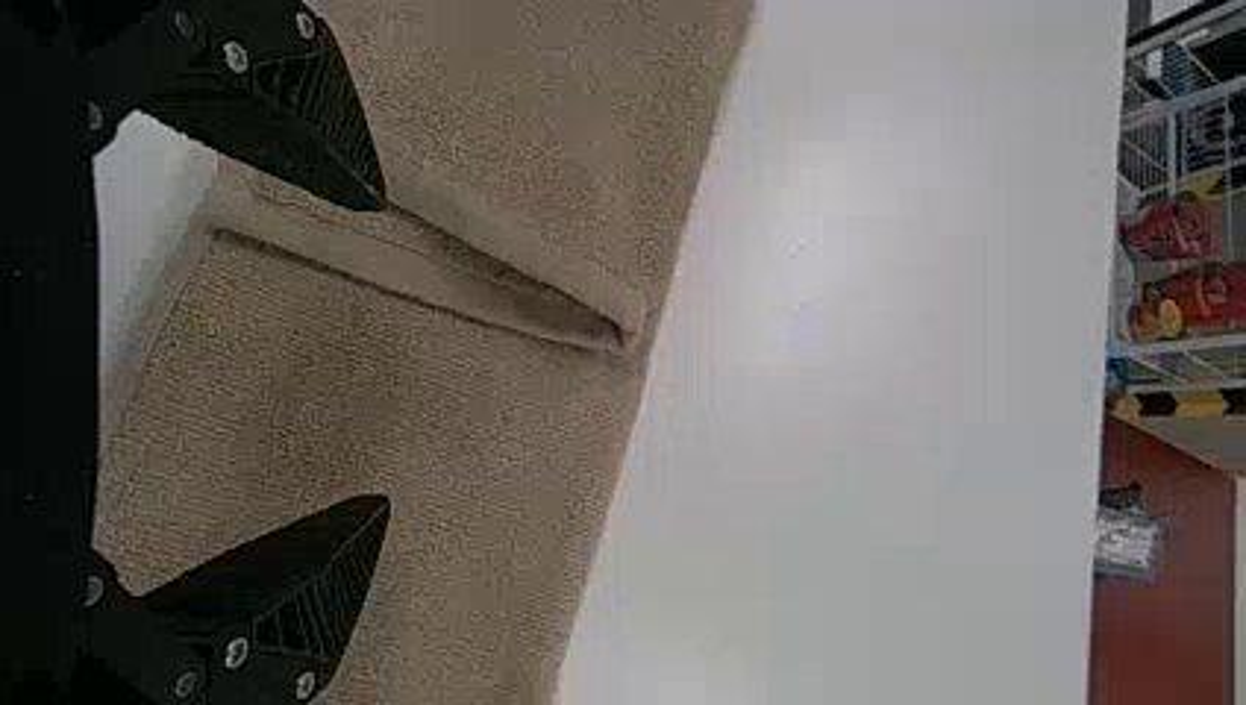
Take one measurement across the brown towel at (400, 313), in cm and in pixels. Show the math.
Actual size ≈ 16.0 cm
Edge pixels: (193, 255), (643, 381)
Size in the image = √((643 - 193)² + (381 - 255)²) = 467 px
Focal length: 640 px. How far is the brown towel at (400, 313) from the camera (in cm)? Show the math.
Distance = focal length · actual size / size in the image = 640 · 16.0 / 467 = 21.9 cm
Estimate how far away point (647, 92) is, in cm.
27.3
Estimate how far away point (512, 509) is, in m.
0.233
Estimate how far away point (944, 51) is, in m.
0.399
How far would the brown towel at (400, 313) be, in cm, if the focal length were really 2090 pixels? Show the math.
Distance = focal length · actual size / size in the image = 2090 · 16.0 / 467 = 71.6 cm
